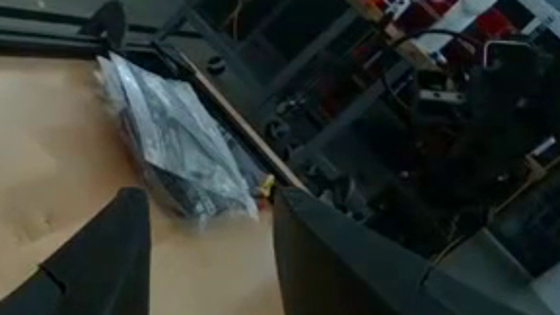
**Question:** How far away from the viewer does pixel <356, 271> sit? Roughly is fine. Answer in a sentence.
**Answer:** It's roughly 8 cm from the lens.

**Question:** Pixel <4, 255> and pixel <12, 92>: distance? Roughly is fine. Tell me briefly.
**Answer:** Close to 18 cm.

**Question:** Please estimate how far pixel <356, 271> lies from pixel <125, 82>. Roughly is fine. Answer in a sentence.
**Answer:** I'd say 55 cm.

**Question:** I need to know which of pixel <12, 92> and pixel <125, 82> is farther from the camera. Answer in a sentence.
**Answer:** That would be pixel <125, 82>.

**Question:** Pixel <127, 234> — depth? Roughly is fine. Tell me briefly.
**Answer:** Estimated at 8 cm.

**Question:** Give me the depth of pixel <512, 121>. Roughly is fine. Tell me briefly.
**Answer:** Close to 62 cm.

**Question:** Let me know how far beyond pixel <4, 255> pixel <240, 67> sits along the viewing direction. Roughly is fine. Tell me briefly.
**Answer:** Just about 366 cm.

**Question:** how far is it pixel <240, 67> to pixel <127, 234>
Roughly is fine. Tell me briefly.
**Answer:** About 398 cm, straight-line.

